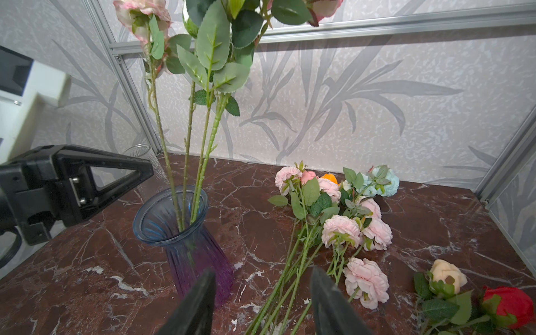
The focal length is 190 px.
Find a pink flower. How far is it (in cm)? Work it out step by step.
Location: (365, 277)
Endpoints: (354, 297), (378, 267)
Span in pixels = √((378 − 354)² + (297 − 267)²) = 38 px
Actual span ≈ 7.1 cm
Depth = focal length × actual span / span in pixels = 190 × 7.1 / 38 = 35.5 cm
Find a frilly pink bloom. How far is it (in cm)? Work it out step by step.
Location: (287, 172)
Endpoints: (278, 188), (295, 167)
Span in pixels = √((295 − 278)² + (188 − 167)²) = 27 px
Actual span ≈ 7.0 cm
Depth = focal length × actual span / span in pixels = 190 × 7.0 / 27 = 49.3 cm
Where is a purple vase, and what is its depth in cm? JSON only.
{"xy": [194, 253], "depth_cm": 28.4}
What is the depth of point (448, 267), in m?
0.346
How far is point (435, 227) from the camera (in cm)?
45.4
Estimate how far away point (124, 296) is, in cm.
39.8
